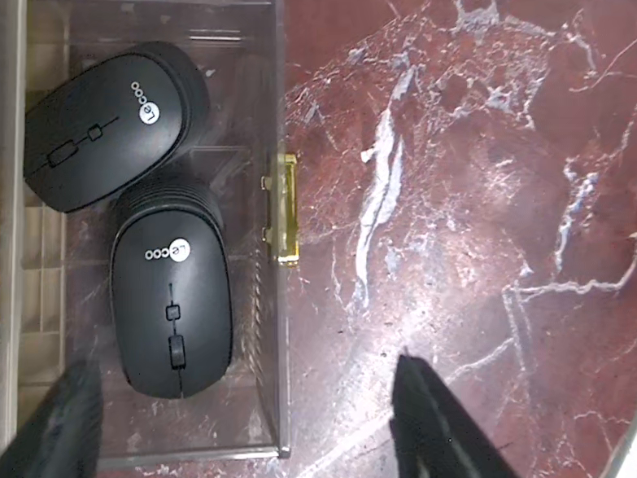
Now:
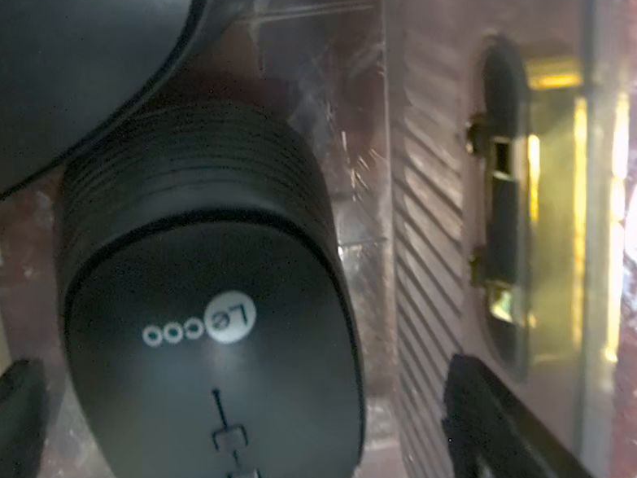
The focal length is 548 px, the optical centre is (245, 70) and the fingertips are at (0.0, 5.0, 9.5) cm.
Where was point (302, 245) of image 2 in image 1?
[209, 226]
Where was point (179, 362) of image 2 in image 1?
[157, 268]
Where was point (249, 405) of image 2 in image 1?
[182, 296]
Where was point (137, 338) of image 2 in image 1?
[143, 255]
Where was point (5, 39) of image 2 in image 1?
[117, 136]
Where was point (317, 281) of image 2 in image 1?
[213, 241]
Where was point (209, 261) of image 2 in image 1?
[172, 225]
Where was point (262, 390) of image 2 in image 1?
[188, 288]
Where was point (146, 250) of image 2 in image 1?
[151, 216]
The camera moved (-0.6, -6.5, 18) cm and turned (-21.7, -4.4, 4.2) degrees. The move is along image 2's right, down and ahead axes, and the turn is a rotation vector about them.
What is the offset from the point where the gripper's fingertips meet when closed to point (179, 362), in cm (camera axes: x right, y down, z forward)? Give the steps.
In image 1: (157, 268)
Lens distortion: small
Corrected for the turn = (157, 268) rotated by (21.7, 4.4, -4.2) degrees = (210, 56)
Parallax in y = 56 − 362 = -306 px
Pixels from centre = 56 − 70 = -14 px
Depth = (focal length × move down − pixels from centre × move ahead) ÷ parallax = (548 × (-6.5) − (-14) × 18) ÷ (-306) = (-3562 − (-252)) ÷ (-306) = -3310 ÷ (-306) = 10.8 cm
Right of the camera ≈ -1.3 cm
Down from the camera ≈ 5.4 cm
Offset = (right, down, depth) − fingertips = (-1.3, 5.4, 10.8) − (0.0, 5.0, 9.5) = (-1.3, 0.4, 1.3) cm
Would the fingertips close on that exact spot? maybe
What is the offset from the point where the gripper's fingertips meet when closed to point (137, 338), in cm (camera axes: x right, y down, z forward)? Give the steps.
In image 1: (143, 255)
Lens distortion: small
Corrected for the turn = (143, 255) rotated by (21.7, 4.4, -4.2) degrees = (196, 45)
Parallax in y = 45 − 338 = -293 px
Pixels from centre = 45 − 70 = -25 px
Depth = (focal length × move down − pixels from centre × move ahead) ÷ parallax = (548 × (-6.5) − (-25) × 18) ÷ (-293) = (-3562 − (-450)) ÷ (-293) = -3112 ÷ (-293) = 10.6 cm
Right of the camera ≈ -2.1 cm
Down from the camera ≈ 4.9 cm
Offset = (right, down, depth) − fingertips = (-2.1, 4.9, 10.6) − (0.0, 5.0, 9.5) = (-2.1, -0.1, 1.1) cm
Would the fingertips close on that exact spot? maybe
